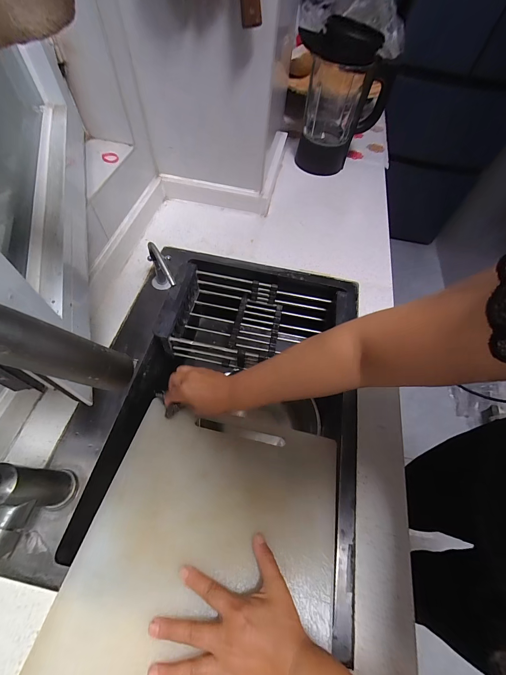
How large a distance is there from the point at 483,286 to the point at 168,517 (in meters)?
0.444

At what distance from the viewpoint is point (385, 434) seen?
459 millimetres

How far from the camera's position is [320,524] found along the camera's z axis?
1.280 ft

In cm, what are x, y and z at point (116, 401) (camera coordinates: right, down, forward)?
(-22.4, 10.4, 46.5)

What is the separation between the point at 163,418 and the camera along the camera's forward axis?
0.470 m

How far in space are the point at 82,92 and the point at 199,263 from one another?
36.1 cm

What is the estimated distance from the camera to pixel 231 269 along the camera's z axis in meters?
0.640

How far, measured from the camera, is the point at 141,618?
0.317 meters

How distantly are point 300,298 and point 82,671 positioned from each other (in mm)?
632

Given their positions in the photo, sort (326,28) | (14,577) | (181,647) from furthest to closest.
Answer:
(326,28) > (14,577) > (181,647)

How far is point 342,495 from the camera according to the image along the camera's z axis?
417mm

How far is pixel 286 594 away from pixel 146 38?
2.749ft

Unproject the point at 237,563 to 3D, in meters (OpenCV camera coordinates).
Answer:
(-0.019, 0.284, 0.356)

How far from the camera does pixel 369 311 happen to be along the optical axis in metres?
0.598

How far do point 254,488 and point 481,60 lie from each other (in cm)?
158.0

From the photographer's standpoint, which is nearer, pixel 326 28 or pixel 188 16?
pixel 188 16

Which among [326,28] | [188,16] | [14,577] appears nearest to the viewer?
[14,577]

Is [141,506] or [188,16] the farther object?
[188,16]

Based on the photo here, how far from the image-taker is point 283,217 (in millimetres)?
742

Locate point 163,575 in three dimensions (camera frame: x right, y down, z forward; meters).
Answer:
(-0.108, 0.288, 0.342)

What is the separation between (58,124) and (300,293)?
1.727ft

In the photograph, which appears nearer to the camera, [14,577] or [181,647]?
[181,647]

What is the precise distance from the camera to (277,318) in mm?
667
